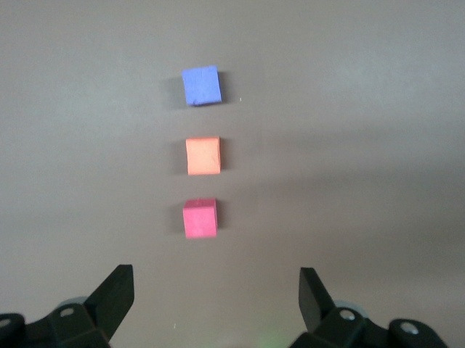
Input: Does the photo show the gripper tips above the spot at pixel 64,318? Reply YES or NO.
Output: YES.
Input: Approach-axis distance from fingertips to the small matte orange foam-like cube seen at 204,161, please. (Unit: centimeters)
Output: 35.6 cm.
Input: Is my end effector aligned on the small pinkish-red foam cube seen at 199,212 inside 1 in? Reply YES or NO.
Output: NO.
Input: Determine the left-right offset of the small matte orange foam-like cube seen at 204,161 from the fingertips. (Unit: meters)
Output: Left by 0.045 m.
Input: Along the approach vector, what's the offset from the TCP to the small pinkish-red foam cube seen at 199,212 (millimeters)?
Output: 369 mm.
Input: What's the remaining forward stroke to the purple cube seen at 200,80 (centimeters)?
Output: 34.0 cm.
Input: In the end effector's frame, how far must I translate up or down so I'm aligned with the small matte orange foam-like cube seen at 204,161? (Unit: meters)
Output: Up by 0.060 m.
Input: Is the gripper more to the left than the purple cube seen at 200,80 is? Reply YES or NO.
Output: NO.
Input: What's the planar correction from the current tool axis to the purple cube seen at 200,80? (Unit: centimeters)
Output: Left by 4.9 cm / up by 20.1 cm.
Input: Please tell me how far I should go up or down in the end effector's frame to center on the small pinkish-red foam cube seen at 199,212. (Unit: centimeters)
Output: Down by 3.7 cm.
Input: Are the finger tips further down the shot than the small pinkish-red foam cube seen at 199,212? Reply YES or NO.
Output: YES.
